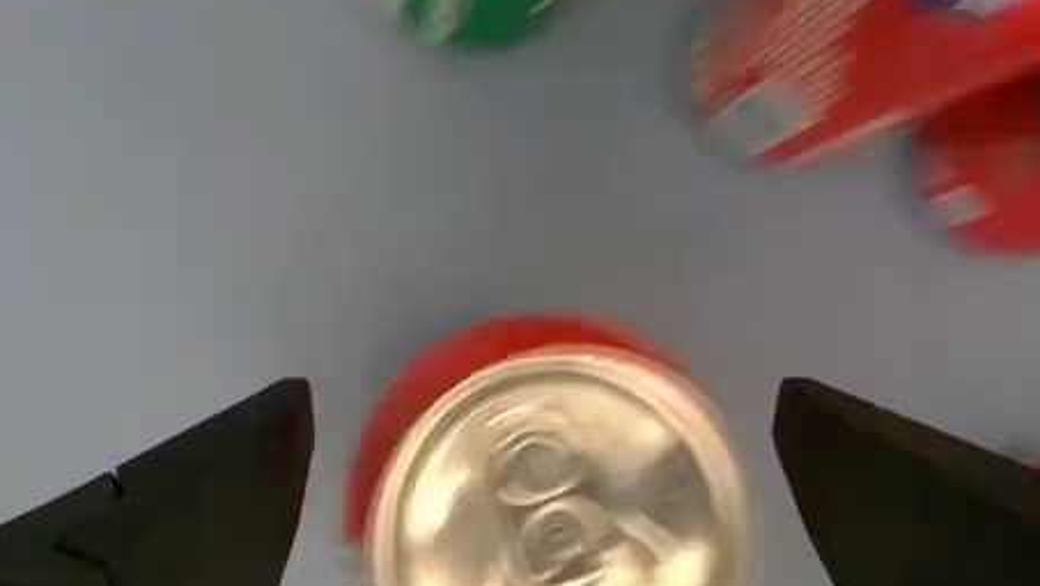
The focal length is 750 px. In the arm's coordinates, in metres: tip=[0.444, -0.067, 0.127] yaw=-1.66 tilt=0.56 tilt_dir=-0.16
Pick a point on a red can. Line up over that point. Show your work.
Red can: at (554, 518)
Going straight down, the gripper lands at: (546, 411)
Offset right in the picture ≈ 0.001 m
Offset up in the picture ≈ -0.015 m
Picture right, in the arm's axes = (cos(yaw), sin(yaw)) = (cos(-1.66), sin(-1.66)) = (-0.089, -0.996)
Picture up, in the arm's axes = (-sin(yaw), cos(yaw)) = (0.996, -0.089)
Move = offset right · picture right + offset up · picture up = 0.001 · (-0.089, -0.996) + (-0.015) · (0.996, -0.089) = (-0.015, 0.000) m
Goal = tip + move = (0.444, -0.067) + (-0.015, 0.000) = (0.429, -0.067) m
Length of the move = √((-0.015)² + 0.000²) = 0.015 m
Already lined up (within 0.02 m)? 0.015 < 0.02, so yes
